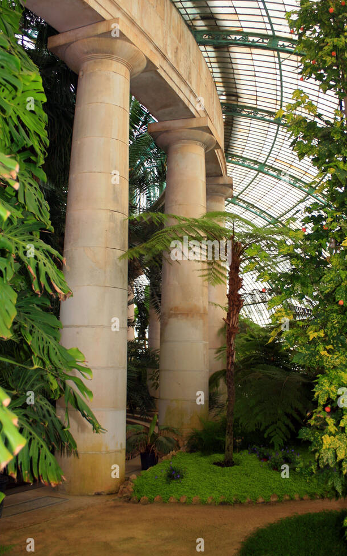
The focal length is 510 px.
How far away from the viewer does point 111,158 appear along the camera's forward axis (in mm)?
8472

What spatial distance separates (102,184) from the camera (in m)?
8.28

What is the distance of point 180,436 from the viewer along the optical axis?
34.6ft

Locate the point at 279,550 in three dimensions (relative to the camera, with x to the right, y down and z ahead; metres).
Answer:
(0.93, 2.39, 4.44)

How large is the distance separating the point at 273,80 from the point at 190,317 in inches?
525

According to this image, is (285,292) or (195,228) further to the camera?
(195,228)

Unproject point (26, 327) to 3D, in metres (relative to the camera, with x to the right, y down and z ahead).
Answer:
(-0.92, 0.31, 3.27)

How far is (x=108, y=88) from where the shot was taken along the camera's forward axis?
28.3ft

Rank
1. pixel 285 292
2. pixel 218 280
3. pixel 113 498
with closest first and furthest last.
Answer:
pixel 285 292
pixel 113 498
pixel 218 280

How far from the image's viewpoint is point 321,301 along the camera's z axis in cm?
445

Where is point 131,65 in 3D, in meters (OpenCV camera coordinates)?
(-0.75, -3.78, 9.15)

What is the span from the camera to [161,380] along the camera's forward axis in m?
11.4

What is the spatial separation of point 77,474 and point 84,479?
0.11 meters

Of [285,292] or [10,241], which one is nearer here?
[10,241]

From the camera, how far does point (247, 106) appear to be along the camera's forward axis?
23345 millimetres

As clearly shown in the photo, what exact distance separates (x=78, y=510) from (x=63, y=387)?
4121mm

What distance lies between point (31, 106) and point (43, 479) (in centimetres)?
235

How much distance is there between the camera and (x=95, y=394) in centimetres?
786

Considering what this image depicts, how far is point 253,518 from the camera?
6.17m

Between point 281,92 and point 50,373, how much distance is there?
20.7 metres

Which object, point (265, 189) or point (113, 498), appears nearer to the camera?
point (113, 498)

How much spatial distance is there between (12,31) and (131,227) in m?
10.7

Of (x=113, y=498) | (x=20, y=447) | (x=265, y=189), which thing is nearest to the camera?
(x=20, y=447)
